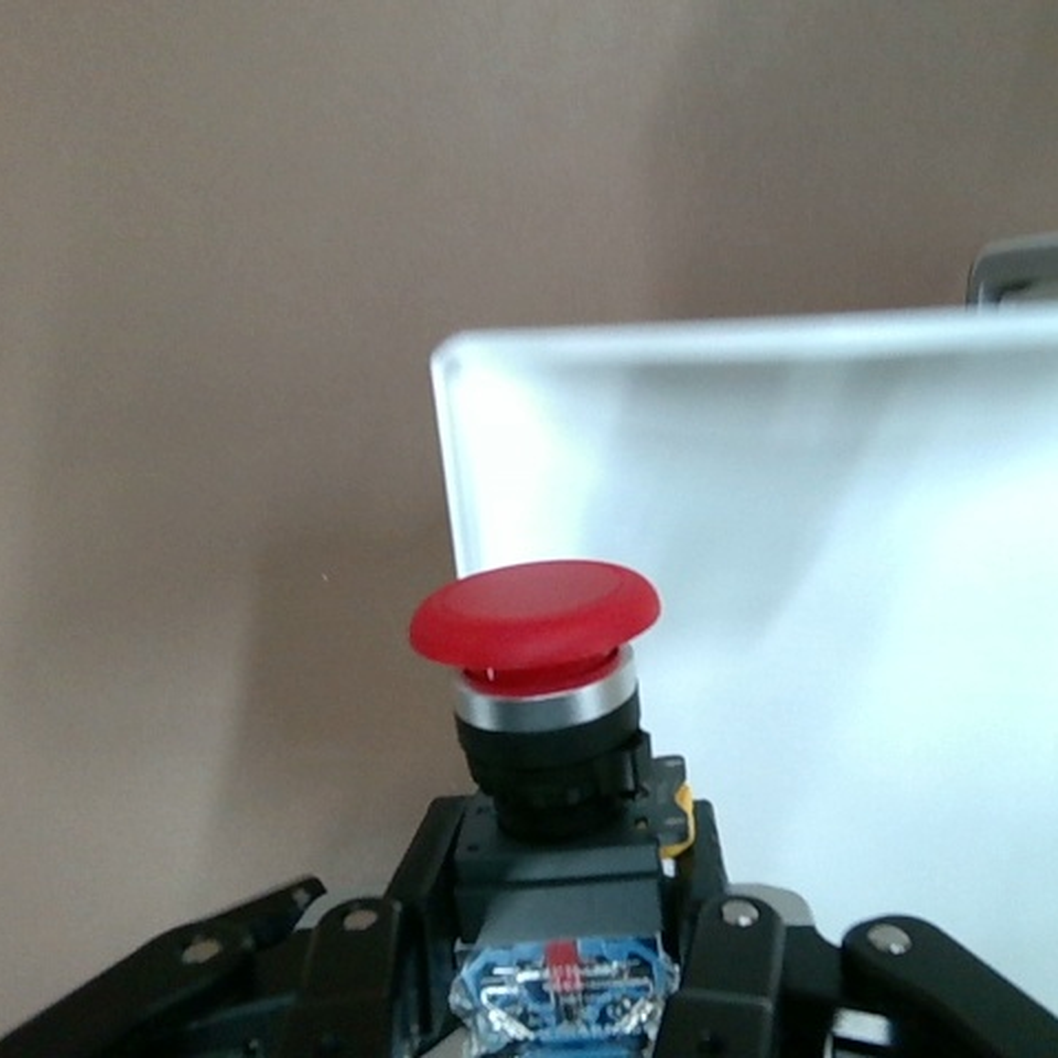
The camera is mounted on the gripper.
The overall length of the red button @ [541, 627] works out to 0.04 meters.
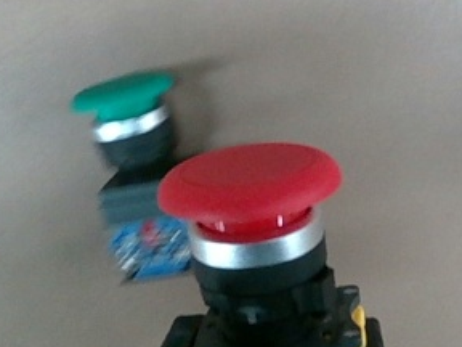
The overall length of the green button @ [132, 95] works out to 0.04 meters.
